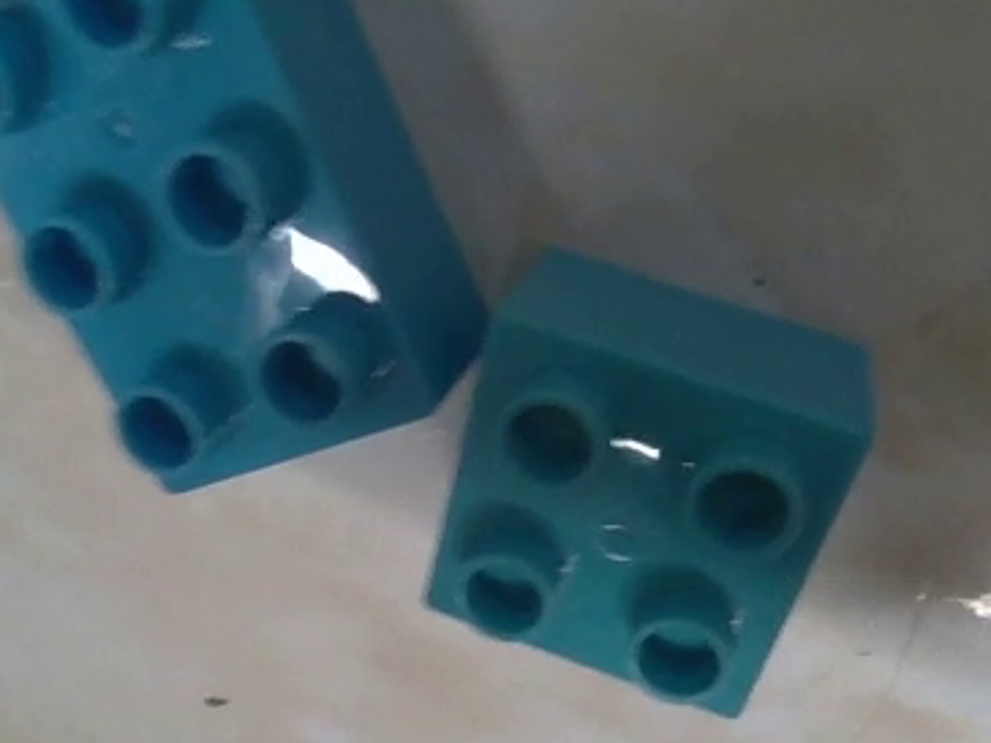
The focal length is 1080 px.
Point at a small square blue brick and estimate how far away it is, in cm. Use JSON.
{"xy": [654, 480], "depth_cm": 8.8}
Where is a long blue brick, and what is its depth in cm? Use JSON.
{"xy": [115, 140], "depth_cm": 8.7}
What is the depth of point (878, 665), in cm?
11.3
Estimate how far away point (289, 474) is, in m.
0.124
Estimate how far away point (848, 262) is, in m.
0.094
